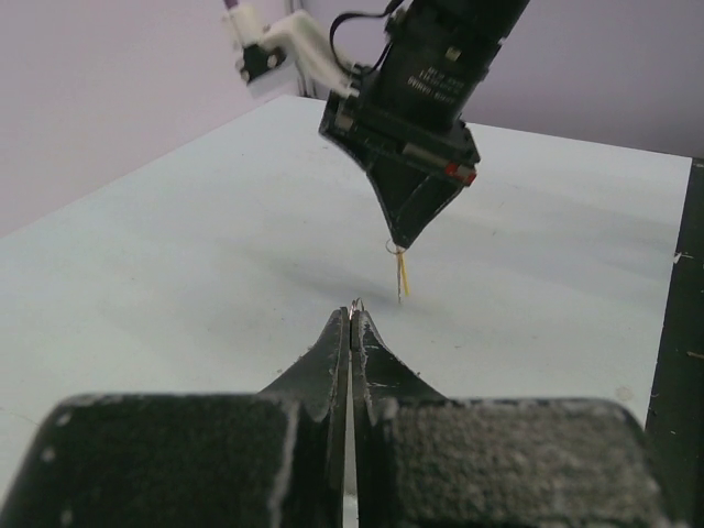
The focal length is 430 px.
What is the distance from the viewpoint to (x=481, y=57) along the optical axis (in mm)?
232

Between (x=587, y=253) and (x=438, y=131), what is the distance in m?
0.26

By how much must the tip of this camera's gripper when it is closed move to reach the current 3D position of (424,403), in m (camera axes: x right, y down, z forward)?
(0.008, -0.006, -0.114)

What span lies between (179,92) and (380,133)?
21.70 inches

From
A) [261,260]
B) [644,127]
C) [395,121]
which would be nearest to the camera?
[395,121]

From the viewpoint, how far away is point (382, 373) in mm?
91

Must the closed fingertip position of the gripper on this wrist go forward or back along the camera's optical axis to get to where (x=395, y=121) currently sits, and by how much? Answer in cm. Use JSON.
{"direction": "forward", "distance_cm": 10.1}

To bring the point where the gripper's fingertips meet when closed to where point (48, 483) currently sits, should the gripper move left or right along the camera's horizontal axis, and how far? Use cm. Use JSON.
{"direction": "left", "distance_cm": 2.0}

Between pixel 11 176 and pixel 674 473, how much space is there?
72.0cm

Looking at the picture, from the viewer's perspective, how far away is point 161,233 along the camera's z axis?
0.52 m

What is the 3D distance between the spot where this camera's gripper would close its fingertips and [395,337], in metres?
0.22

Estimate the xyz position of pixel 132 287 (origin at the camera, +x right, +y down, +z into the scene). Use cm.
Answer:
(-23.1, 2.1, 44.2)

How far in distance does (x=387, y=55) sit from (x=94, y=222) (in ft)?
1.55

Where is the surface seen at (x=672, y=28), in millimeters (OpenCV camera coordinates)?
(411, -310, 553)

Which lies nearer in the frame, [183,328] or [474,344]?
[474,344]

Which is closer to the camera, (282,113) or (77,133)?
(77,133)

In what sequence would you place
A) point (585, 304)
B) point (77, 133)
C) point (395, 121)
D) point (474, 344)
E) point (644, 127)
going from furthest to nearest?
point (644, 127), point (77, 133), point (585, 304), point (474, 344), point (395, 121)

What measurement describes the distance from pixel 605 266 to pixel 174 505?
18.05 inches

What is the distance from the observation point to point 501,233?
0.46 meters

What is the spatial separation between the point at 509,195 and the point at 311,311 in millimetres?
289

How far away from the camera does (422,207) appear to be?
306 millimetres

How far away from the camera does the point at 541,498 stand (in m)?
0.03

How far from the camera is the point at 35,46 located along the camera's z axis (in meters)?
0.51

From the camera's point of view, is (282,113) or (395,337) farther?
(282,113)

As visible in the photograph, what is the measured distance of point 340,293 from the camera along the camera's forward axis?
410mm

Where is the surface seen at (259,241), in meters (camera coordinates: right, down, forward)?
(-0.109, -0.029, 0.487)

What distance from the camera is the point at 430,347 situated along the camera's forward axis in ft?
1.16
